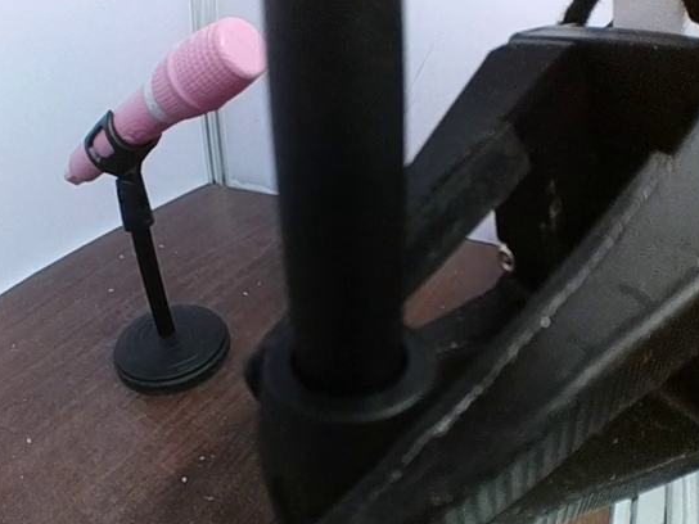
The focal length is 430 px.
<question>Which is nearer in depth, the spot at pixel x=170, y=443 or the spot at pixel x=135, y=27?</question>
<answer>the spot at pixel x=170, y=443</answer>
<question>From where this photo was taken, how far away is the spot at pixel x=75, y=348, in cm?</question>
<answer>around 37.2cm</answer>
<question>Depth estimate for the spot at pixel x=555, y=105, please. [cm]</question>
<answer>around 6.3cm</answer>
<question>Does the camera see the spot at pixel x=156, y=432 from a shorter distance than the spot at pixel x=366, y=0?</question>
<answer>no</answer>
<question>how far away is the spot at pixel x=36, y=493 from the camera in this shot
[cm]</question>
<answer>around 22.7cm</answer>
